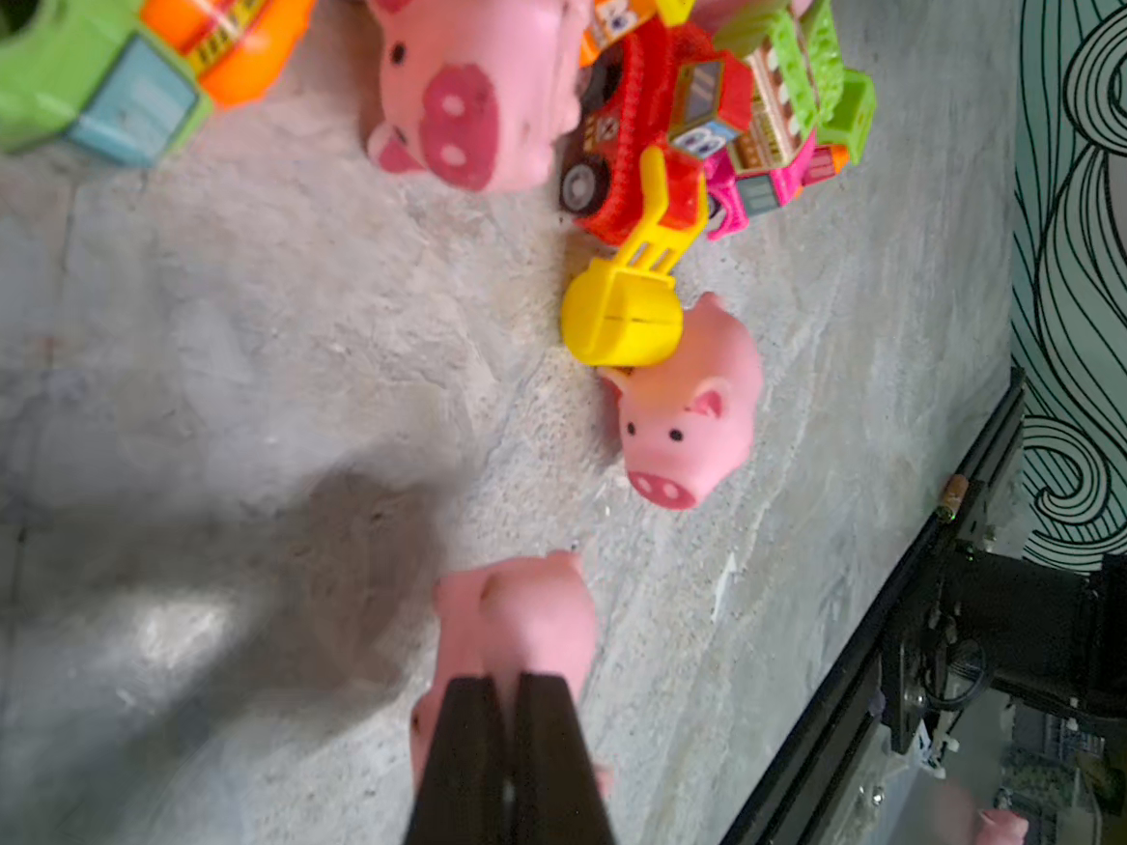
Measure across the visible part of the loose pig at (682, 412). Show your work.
Actual size ≈ 4.0 cm
Edges: (622, 456), (760, 357)
Size in pixels = √((760 − 622)² + (456 − 357)²) = 170 px
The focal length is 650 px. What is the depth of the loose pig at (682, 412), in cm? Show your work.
Distance = focal length × actual size / size in pixels = 650 × 4.0 / 170 = 15.3 cm
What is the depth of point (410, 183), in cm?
12.0
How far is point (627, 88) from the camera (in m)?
0.134
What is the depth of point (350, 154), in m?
0.111
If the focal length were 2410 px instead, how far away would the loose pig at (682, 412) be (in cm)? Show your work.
Distance = focal length × actual size / size in pixels = 2410 × 4.0 / 170 = 56.7 cm
